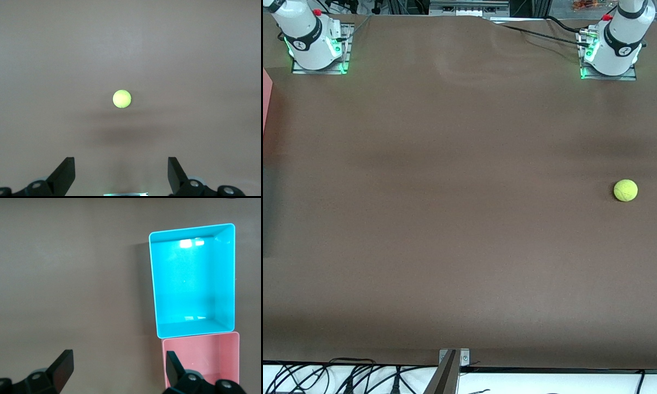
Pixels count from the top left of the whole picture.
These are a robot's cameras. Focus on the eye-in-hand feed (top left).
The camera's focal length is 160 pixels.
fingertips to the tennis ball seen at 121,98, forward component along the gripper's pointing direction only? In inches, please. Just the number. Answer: 15.8
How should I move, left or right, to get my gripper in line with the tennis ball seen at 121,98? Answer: left
